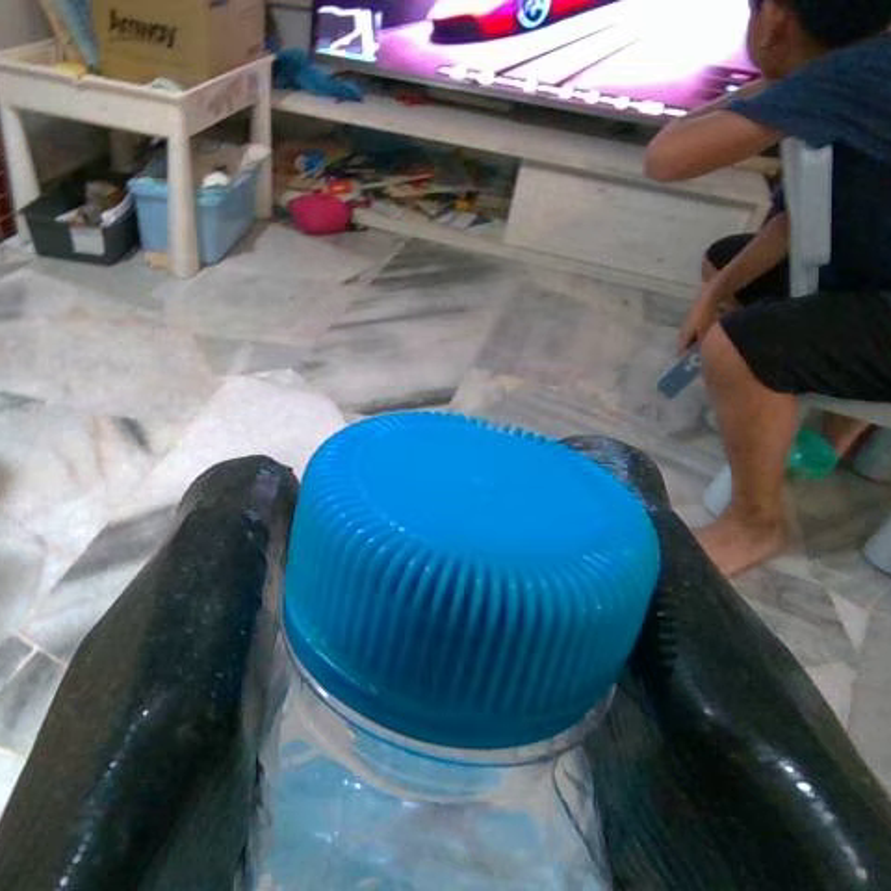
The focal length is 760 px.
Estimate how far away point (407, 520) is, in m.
0.060
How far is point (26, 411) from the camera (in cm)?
129.2
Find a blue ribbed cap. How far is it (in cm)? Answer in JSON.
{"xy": [476, 567], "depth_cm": 5.6}
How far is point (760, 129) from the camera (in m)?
0.943
